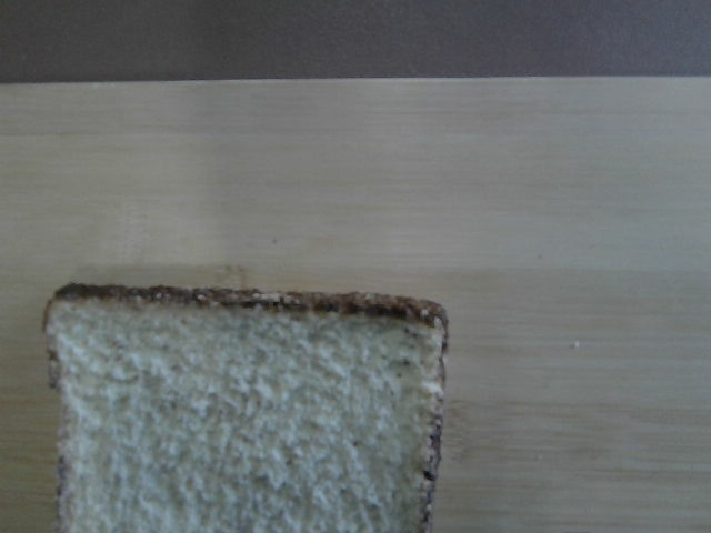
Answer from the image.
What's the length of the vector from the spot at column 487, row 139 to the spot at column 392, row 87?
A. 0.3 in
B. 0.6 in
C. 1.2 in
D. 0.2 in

C

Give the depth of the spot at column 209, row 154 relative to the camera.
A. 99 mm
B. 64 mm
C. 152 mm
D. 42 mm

C

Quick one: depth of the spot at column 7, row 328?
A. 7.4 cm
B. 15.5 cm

B

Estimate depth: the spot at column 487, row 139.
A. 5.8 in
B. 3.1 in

A

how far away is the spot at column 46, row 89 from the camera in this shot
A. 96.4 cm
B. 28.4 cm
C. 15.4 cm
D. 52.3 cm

C

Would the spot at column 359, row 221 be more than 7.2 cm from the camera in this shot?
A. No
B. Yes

B

